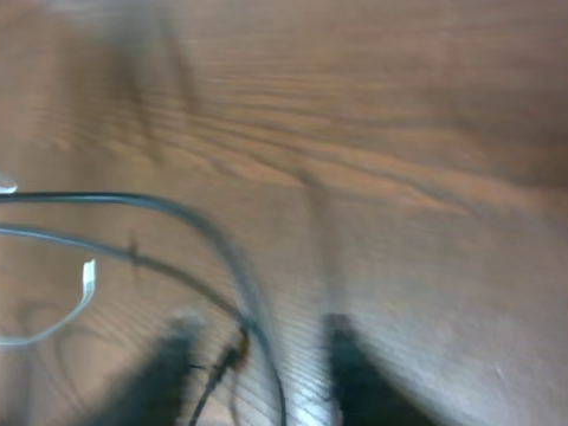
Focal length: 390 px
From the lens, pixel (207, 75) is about 365 mm away.
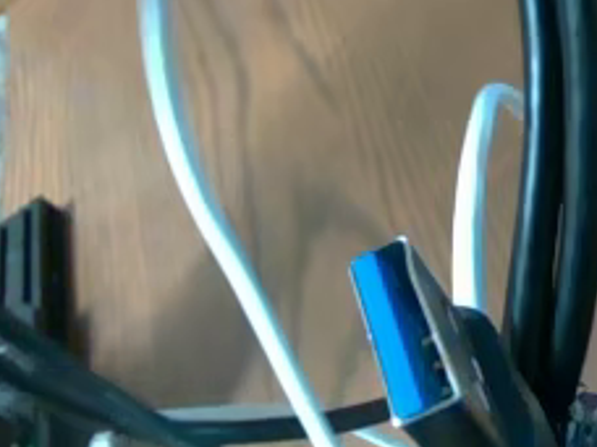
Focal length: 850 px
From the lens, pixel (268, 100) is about 561 mm away.
